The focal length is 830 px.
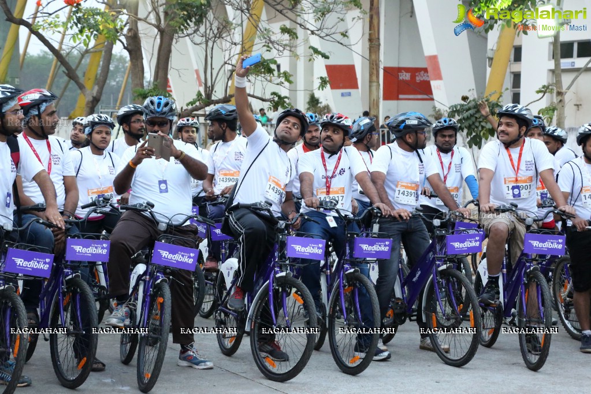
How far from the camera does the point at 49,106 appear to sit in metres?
6.96

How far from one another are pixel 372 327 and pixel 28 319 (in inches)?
105

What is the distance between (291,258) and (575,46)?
614 inches

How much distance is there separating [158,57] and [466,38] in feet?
39.1

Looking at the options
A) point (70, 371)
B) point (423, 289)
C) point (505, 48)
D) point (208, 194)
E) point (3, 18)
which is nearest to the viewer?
point (70, 371)

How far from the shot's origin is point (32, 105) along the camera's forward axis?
6680mm

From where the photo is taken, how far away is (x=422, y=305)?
7.25 metres

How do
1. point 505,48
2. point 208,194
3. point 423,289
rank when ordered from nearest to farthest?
point 423,289
point 208,194
point 505,48

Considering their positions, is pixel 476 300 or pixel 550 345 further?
pixel 550 345

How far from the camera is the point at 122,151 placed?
9.87 metres

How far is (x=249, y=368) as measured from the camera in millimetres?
6852

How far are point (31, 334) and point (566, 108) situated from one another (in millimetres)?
17102

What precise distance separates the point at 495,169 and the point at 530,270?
3.93ft

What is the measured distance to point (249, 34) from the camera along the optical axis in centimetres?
2005

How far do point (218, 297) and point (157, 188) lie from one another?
189 centimetres

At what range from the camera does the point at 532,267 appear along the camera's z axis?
695 centimetres

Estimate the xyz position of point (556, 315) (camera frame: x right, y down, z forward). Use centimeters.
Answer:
(292, 133, 929)

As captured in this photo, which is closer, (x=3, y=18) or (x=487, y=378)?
(x=487, y=378)

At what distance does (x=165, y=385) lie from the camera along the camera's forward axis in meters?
6.29

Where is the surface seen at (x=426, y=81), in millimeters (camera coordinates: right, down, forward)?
(4856, -4289, 30766)

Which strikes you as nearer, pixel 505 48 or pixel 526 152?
pixel 526 152

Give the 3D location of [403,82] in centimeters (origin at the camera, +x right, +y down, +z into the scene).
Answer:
(392, -416, 3014)

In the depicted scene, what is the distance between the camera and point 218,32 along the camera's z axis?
54.5 ft
